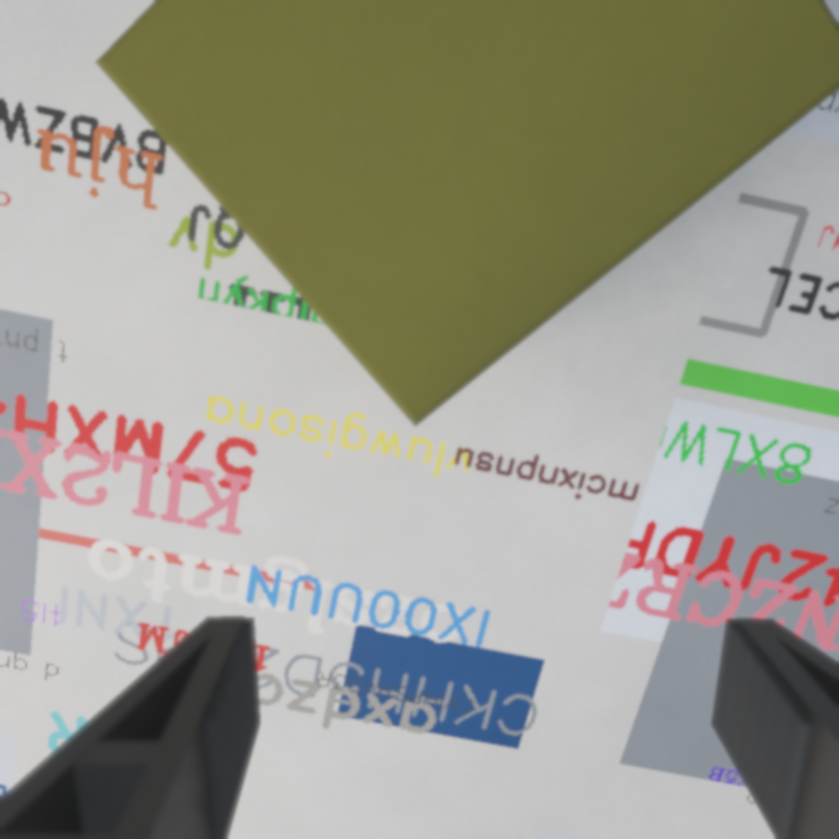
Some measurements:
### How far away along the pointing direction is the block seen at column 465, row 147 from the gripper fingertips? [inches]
Roughly 0.8in.

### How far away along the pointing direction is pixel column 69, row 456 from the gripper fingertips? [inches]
Roughly 2.3in.

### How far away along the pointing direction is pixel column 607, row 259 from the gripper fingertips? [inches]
Roughly 0.8in.

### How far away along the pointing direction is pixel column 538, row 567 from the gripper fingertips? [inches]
Roughly 2.2in.

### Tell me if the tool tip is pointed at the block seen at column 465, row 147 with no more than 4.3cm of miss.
No.

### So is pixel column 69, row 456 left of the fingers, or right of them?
Left.

